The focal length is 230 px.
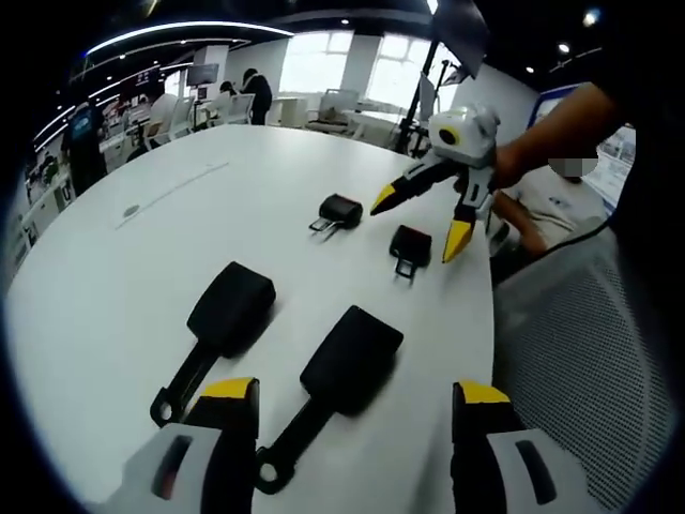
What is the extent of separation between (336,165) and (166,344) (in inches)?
18.69

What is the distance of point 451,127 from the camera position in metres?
0.201

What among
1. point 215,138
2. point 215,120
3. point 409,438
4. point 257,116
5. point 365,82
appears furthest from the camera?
point 365,82

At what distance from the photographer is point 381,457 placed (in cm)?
12.0

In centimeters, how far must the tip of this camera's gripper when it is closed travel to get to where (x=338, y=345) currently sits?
3.9

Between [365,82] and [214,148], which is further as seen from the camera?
[365,82]

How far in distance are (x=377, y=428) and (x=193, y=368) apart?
0.145m

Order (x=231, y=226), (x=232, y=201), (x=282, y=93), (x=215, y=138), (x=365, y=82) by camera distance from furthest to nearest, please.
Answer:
(x=282, y=93)
(x=365, y=82)
(x=215, y=138)
(x=232, y=201)
(x=231, y=226)

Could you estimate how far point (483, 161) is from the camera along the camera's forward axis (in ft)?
0.699

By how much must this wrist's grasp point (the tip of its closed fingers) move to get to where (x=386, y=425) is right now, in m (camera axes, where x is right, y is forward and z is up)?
(0.021, 0.023, -0.053)

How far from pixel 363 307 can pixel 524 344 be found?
0.190 metres

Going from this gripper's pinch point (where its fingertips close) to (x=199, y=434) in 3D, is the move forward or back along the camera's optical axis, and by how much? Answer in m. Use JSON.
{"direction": "back", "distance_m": 0.066}

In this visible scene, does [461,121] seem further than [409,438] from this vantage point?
Yes

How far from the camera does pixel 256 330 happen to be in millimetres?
173

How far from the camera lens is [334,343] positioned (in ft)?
0.496

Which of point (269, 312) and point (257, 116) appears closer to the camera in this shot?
point (269, 312)

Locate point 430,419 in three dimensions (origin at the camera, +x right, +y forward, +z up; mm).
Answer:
(62, 145, -114)

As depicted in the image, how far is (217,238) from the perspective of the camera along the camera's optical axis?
0.790 ft

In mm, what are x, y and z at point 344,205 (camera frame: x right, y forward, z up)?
(-12, 294, 94)

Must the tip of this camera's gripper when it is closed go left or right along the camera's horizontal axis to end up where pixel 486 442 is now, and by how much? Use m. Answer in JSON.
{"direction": "right", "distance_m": 0.043}

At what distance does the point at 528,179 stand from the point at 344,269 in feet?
3.139

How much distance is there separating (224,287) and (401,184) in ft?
0.795

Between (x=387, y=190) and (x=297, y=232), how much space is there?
13.2cm

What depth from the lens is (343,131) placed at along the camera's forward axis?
2.140 metres

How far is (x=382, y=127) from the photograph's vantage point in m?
1.757

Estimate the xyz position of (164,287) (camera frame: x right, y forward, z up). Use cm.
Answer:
(-19.7, 17.5, -1.3)

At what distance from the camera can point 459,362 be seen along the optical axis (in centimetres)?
18.7
